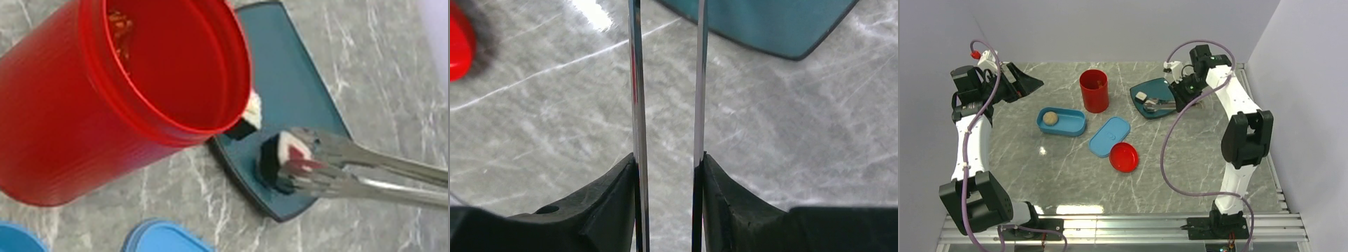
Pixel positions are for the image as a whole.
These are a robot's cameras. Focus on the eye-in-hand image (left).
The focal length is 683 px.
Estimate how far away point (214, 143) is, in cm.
56.5
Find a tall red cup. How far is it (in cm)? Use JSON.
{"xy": [96, 80], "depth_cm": 33.8}
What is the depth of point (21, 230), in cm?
39.7
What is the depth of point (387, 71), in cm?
82.3
